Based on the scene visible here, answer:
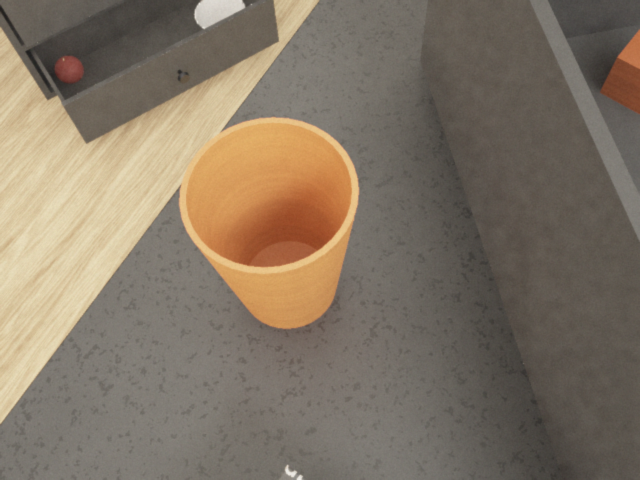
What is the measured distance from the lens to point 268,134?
34.5 cm

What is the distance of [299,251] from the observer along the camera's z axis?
424mm

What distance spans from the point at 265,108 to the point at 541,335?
0.24m

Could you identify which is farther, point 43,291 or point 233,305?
point 43,291

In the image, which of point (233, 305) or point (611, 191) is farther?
point (233, 305)

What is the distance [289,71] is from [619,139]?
22.7cm

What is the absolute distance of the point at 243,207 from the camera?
0.38 meters

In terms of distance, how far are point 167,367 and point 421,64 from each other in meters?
0.27

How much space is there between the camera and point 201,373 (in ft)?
1.30

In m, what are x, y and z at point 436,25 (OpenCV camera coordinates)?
(0.072, -0.133, 0.431)

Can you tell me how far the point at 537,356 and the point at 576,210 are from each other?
11.2cm

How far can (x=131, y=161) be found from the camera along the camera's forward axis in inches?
61.98

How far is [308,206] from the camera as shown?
15.36 inches

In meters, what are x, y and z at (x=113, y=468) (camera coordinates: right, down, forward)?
(-0.112, 0.124, 0.376)

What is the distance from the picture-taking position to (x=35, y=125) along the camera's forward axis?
1.63 metres

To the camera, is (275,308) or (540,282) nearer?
(540,282)

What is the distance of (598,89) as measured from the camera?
46.9 cm
